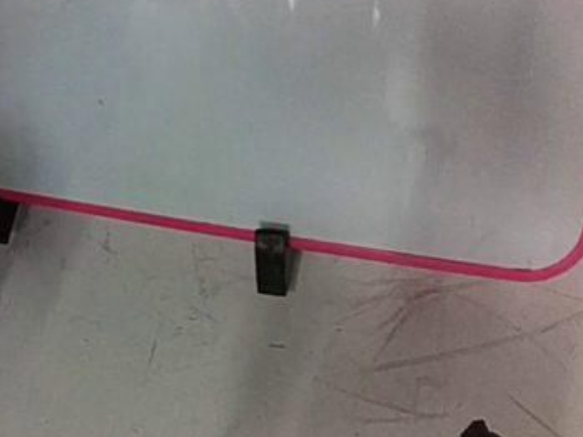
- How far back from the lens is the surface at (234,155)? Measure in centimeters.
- 22.8 cm
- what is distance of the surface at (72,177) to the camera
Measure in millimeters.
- 256 mm
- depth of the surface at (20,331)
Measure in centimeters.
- 27.7 cm
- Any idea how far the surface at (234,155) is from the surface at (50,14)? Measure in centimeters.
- 9.7 cm
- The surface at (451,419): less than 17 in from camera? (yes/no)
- yes
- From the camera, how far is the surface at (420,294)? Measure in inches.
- 10.1 in
